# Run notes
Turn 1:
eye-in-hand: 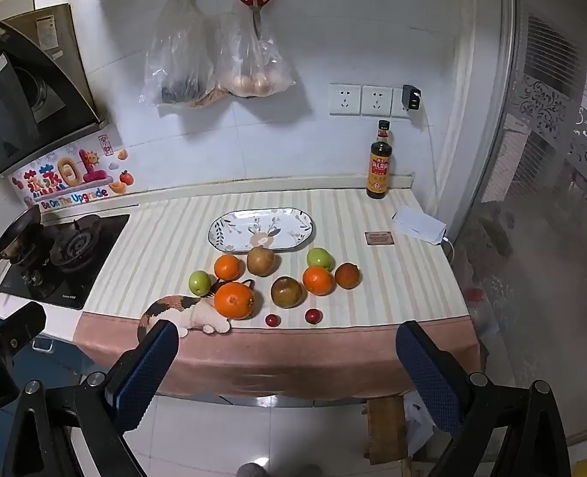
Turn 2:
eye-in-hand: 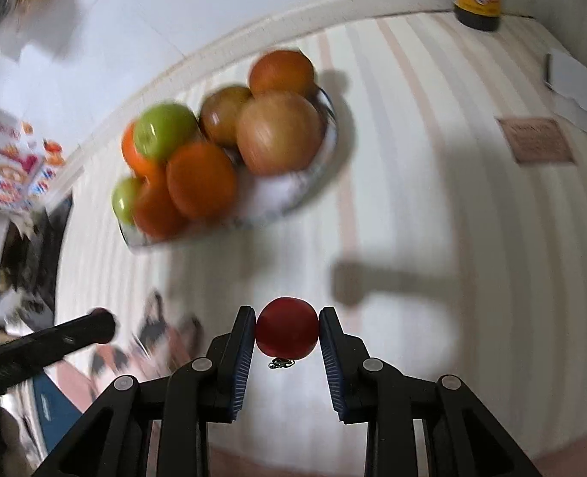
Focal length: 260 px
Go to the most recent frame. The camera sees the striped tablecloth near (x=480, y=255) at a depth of 14.4 centimetres.
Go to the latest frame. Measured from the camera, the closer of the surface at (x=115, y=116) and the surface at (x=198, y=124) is the surface at (x=198, y=124).
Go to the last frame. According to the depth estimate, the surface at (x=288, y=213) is 21.1 centimetres from the camera.
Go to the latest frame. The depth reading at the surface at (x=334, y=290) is 17.9 centimetres.
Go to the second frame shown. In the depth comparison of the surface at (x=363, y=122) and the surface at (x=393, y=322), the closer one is the surface at (x=393, y=322).
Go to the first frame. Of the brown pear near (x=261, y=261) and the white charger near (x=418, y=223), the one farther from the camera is the white charger.
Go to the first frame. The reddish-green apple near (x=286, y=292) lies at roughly 51.6 centimetres from the camera.
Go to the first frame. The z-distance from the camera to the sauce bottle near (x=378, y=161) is 69.7 centimetres.
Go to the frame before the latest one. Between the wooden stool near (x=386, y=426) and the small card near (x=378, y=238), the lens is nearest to the small card.
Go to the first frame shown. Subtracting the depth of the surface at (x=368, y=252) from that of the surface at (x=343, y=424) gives 30.9 centimetres.
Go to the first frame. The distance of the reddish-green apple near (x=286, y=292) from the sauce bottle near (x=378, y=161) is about 44.9 centimetres.
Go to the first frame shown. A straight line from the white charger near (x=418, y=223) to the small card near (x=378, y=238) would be 13.2 centimetres long.
